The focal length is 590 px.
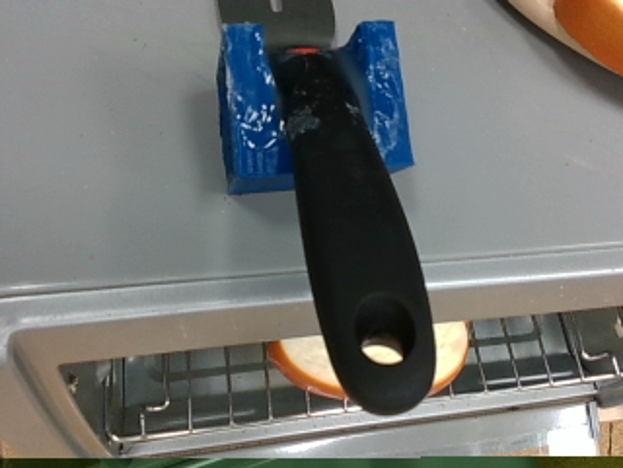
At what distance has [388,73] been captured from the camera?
6.46 inches

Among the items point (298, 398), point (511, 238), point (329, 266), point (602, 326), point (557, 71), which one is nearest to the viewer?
point (329, 266)

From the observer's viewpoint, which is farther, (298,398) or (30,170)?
(298,398)

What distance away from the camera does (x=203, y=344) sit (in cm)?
19.3

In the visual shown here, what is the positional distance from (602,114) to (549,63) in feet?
0.092

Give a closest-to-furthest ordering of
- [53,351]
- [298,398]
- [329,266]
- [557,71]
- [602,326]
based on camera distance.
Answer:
[329,266], [53,351], [557,71], [298,398], [602,326]

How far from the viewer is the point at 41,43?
0.203 m

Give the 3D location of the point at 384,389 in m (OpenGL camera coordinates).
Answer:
(0.012, -0.030, -0.115)

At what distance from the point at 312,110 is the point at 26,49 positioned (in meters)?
0.115

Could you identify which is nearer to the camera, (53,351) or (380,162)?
(380,162)

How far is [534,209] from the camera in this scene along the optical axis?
20.9 centimetres

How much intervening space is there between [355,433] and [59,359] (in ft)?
0.652

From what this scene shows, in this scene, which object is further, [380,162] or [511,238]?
[511,238]

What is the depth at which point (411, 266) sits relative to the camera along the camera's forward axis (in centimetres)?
12.6

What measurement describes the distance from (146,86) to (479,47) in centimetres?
12.6

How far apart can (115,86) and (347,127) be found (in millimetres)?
97

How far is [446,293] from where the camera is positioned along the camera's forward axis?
19.8 cm

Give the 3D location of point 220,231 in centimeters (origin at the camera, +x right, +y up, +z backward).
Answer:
(-3.2, 0.1, -18.8)

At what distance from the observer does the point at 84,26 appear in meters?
0.208

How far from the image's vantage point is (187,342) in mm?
190

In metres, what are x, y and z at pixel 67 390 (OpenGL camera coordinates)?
(-0.086, -0.053, -0.203)

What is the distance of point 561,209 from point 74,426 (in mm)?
196

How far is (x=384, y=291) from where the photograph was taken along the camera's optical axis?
0.402 feet
